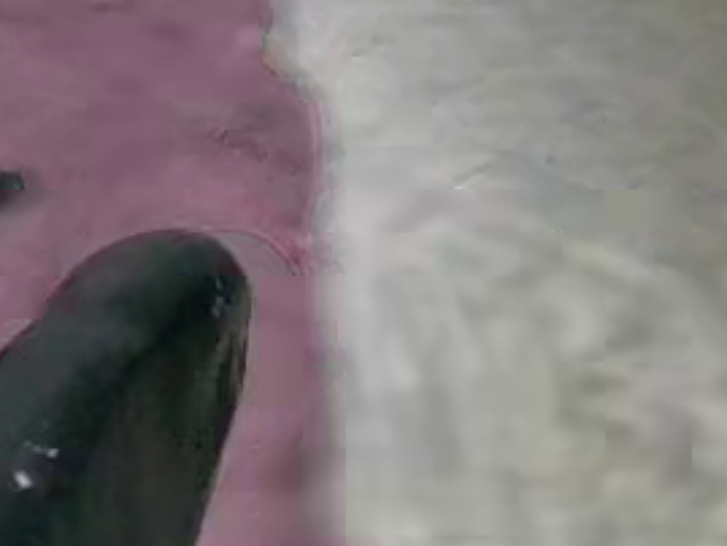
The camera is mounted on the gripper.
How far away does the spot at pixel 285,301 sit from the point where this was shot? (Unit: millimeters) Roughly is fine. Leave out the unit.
651
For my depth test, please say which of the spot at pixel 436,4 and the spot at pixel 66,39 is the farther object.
spot at pixel 436,4
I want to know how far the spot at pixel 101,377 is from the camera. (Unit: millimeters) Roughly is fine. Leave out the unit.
76
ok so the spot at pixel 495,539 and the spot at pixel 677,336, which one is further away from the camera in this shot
spot at pixel 677,336
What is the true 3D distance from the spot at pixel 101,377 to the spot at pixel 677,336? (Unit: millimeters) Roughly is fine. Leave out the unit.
663
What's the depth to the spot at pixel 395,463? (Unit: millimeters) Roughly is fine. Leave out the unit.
587
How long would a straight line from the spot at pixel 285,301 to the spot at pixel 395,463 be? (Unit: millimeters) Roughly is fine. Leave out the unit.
123
